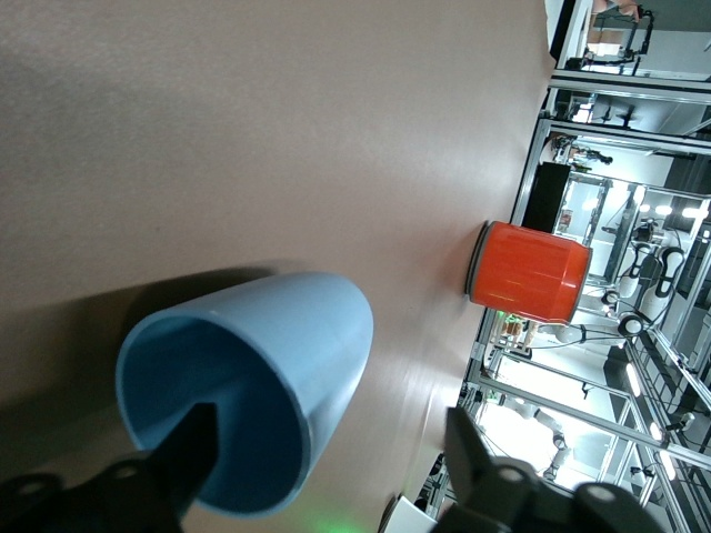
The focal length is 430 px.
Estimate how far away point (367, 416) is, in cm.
47.6
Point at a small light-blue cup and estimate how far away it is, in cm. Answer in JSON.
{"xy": [272, 349], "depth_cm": 13.5}
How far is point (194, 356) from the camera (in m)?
0.182
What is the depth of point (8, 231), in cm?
11.1
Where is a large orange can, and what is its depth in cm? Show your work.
Pixel: (527, 272)
Edges: (516, 313), (539, 231)
Span in the image = sqrt((539 - 516)^2 + (313 - 231)^2) = 85 px
Real span: about 16.8 cm
Distance = focal length * real span / span in the image = 430 * 16.8 / 85 = 85.0 cm
